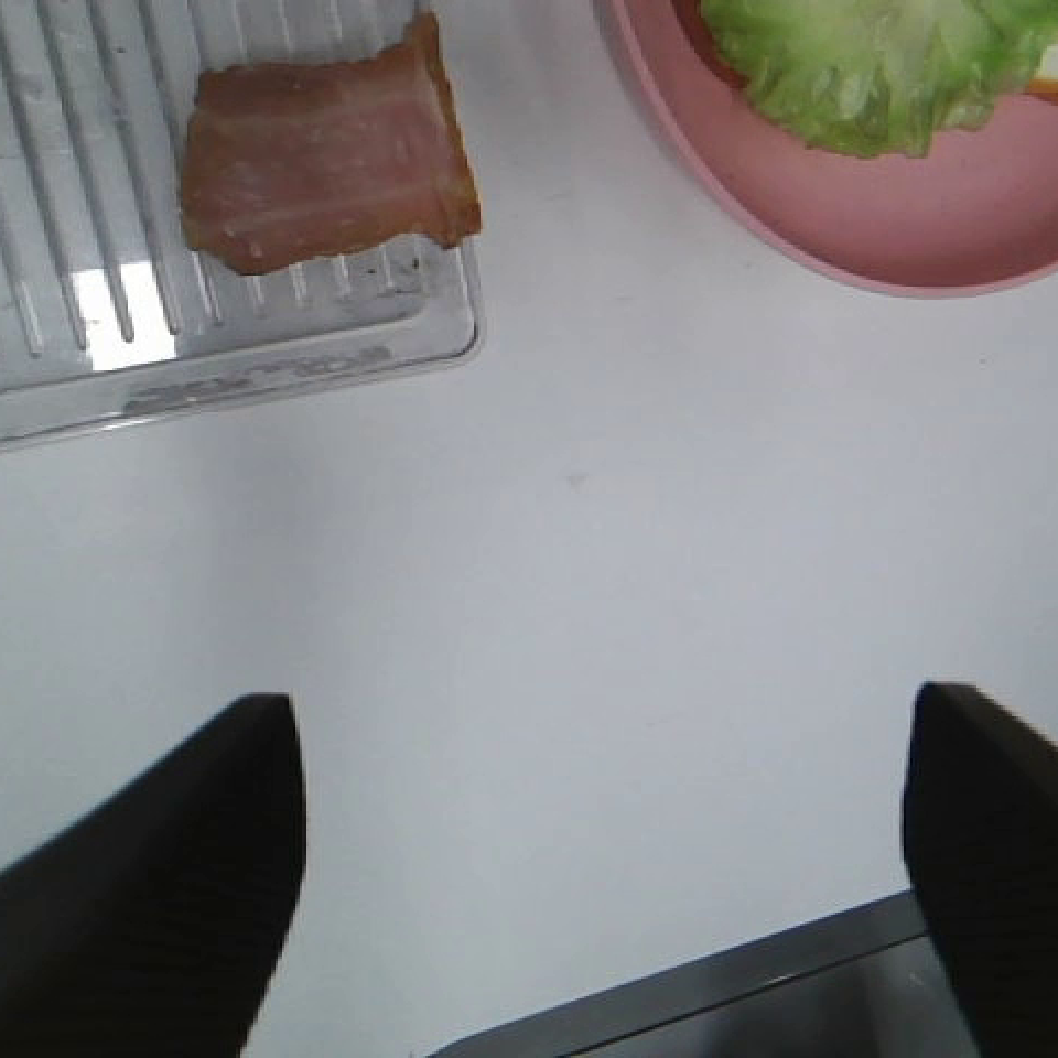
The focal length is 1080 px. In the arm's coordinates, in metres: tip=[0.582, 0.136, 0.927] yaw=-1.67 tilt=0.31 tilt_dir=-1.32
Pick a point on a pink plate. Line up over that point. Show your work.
Pink plate: at (1010, 199)
Going straight down, the gripper lands at: (387, 417)
Offset right in the image ≈ 0.188 m
Offset up in the image ≈ 0.062 m
Image right, in the arm's axes = (cos(yaw), sin(yaw)) = (cos(-1.67), sin(-1.67)) = (-0.099, -0.995)
Image up, in the arm's axes = (-sin(yaw), cos(yaw)) = (0.995, -0.099)
Move = offset right × image right + offset up × image up = 0.188 × (-0.099, -0.995) + 0.062 × (0.995, -0.099) = (0.043, -0.193) m
Goal = tip + move = (0.582, 0.136) + (0.043, -0.193) = (0.625, -0.057) m
Distance to move = √(0.043² + (-0.193)²) = 0.198 m
Lined up already (within 0.02 m)? 0.198 ≥ 0.02, so no
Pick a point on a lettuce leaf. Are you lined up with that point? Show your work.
Lettuce leaf: at (862, 78)
Going straight down, the gripper lands at: (387, 417)
Offset right in the image ≈ 0.125 m
Offset up in the image ≈ 0.092 m
Image right, in the arm's axes = (cos(yaw), sin(yaw)) = (cos(-1.67), sin(-1.67)) = (-0.099, -0.995)
Image up, in the arm's axes = (-sin(yaw), cos(yaw)) = (0.995, -0.099)
Move = offset right × image right + offset up × image up = 0.125 × (-0.099, -0.995) + 0.092 × (0.995, -0.099) = (0.079, -0.133) m
Goal = tip + move = (0.582, 0.136) + (0.079, -0.133) = (0.661, 0.003) m
Distance to move = √(0.079² + (-0.133)²) = 0.155 m
Lined up (within 0.02 m)? 0.155 ≥ 0.02, so no
